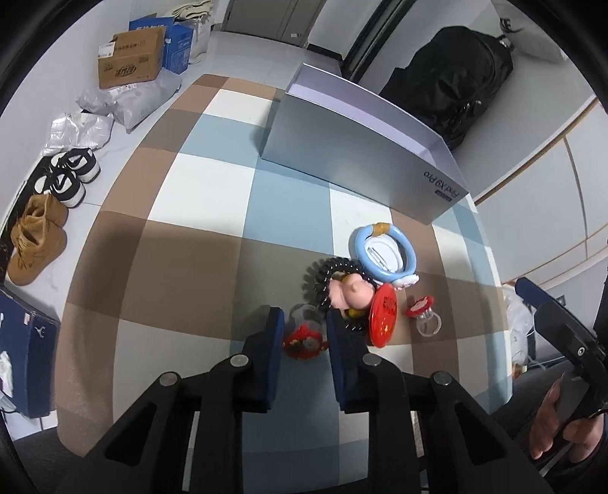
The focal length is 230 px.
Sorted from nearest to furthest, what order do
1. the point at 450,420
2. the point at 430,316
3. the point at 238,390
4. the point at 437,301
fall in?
the point at 450,420
the point at 238,390
the point at 430,316
the point at 437,301

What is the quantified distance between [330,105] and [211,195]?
162 mm

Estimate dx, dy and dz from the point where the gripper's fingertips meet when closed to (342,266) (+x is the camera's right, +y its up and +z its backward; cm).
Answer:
(2.5, 3.0, -1.9)

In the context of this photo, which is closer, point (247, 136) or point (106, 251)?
point (106, 251)

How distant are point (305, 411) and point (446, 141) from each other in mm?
552

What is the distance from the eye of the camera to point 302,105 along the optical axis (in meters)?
0.13

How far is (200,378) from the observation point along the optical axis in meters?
0.07

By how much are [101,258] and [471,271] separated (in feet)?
1.12

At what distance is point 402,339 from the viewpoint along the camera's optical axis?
153 millimetres

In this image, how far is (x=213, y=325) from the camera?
114 mm

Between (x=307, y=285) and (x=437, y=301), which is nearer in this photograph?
(x=307, y=285)

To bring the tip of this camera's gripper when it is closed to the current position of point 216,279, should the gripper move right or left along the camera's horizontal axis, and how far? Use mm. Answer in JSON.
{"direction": "left", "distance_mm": 49}

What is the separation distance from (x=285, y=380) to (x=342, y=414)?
0.138ft

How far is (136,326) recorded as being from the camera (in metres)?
0.10

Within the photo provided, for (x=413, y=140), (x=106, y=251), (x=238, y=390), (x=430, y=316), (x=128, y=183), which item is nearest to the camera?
(x=238, y=390)

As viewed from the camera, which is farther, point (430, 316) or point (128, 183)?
point (430, 316)

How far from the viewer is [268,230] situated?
0.496 feet

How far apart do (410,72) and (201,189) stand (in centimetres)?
60.7

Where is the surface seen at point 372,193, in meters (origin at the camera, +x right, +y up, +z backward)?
(0.062, 0.059, -0.198)

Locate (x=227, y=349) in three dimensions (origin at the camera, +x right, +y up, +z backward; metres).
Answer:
(-0.040, -0.047, -0.112)

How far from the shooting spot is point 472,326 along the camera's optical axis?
0.19 metres

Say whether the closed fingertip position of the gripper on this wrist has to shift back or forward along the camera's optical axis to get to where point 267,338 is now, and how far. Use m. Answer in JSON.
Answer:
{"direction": "back", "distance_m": 0.039}

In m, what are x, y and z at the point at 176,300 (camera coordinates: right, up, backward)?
(-0.068, -0.022, -0.111)

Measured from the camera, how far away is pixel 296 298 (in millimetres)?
139

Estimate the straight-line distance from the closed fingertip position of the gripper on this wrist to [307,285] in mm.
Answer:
23

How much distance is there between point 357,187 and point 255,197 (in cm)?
9.0

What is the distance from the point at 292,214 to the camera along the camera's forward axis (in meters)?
0.16
